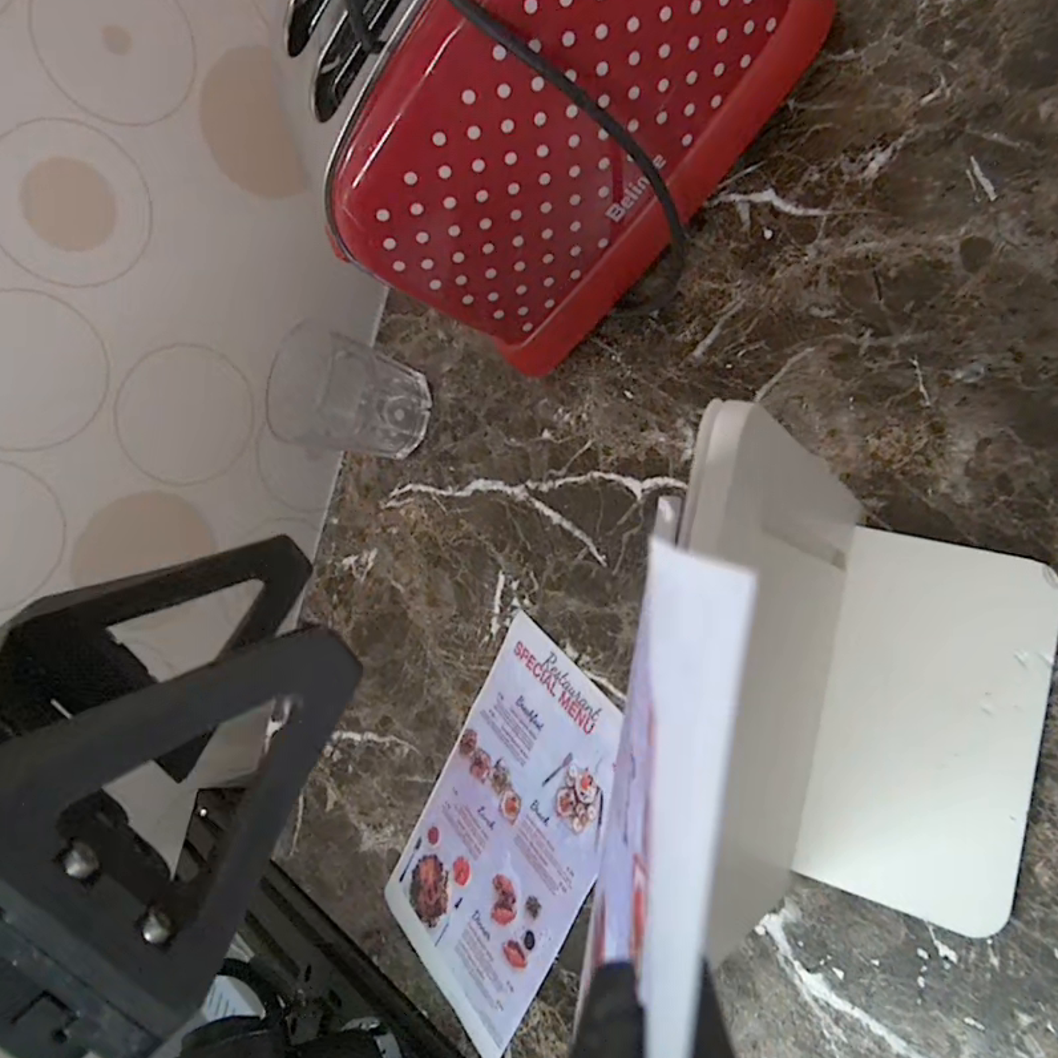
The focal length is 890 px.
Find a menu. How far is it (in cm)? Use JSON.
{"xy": [489, 880], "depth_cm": 54.4}
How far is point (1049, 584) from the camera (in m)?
0.37
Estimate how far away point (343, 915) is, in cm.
62.6
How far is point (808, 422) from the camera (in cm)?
46.3
